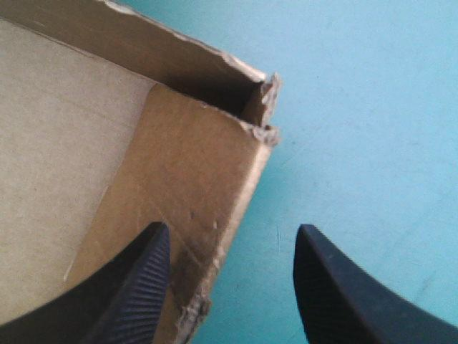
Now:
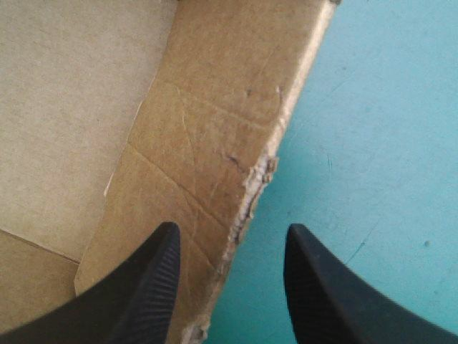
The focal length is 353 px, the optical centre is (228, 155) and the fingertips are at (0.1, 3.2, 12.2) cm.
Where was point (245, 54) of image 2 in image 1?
[194, 172]
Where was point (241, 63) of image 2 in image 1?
[190, 179]
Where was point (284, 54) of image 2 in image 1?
[223, 187]
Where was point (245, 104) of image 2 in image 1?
[188, 228]
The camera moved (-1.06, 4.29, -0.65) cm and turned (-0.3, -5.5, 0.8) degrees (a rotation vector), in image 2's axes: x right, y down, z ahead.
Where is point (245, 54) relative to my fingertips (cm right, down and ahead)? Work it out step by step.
In image 1: (194, 172)
Lens distortion: small
Corrected for the turn = (194, 172) rotated by (0.3, 5.5, -0.8) degrees = (228, 170)
Shift in y = 170 - 54 = 116 px
Pixels from centre = 170 - 155 = 15 px
Depth = (focal length * move down - pixels from centre * move ahead) / shift = (353 * 4.29 - 15 * (-0.65)) / 116 = (1514.37 - (-9.75)) / 116 = 1524.12 / 116 = 13.1 cm
Right of the camera = (x - centre x) * depth / focal length = (245 - 228) * 13.1 / 353 = 0.6 cm
Down from the camera = (y - centre y) * depth / focal length = (54 - 155) * 13.1 / 353 = -3.7 cm
From the fingertips = (right, down, depth) - fingertips = (0.6, -3.7, 13.1) - (0.1, 3.2, 12.2) = (0.5, -6.9, 0.9) cm
Between the fingers? no
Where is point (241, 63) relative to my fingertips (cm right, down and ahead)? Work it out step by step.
In image 1: (190, 179)
Lens distortion: small
Corrected for the turn = (190, 179) rotated by (0.3, 5.5, -0.8) degrees = (224, 177)
Shift in y = 177 - 63 = 114 px
Pixels from centre = 177 - 155 = 22 px
Depth = (focal length * move down - pixels from centre * move ahead) / shift = (353 * 4.29 - 22 * (-0.65)) / 114 = (1514.37 - (-14.3)) / 114 = 1528.67 / 114 = 13.4 cm
Right of the camera = (x - centre x) * depth / focal length = (241 - 228) * 13.4 / 353 = 0.5 cm
Down from the camera = (y - centre y) * depth / focal length = (63 - 155) * 13.4 / 353 = -3.5 cm
From the fingertips = (right, down, depth) - fingertips = (0.5, -3.5, 13.4) - (0.1, 3.2, 12.2) = (0.4, -6.7, 1.2) cm
Between the fingers? no
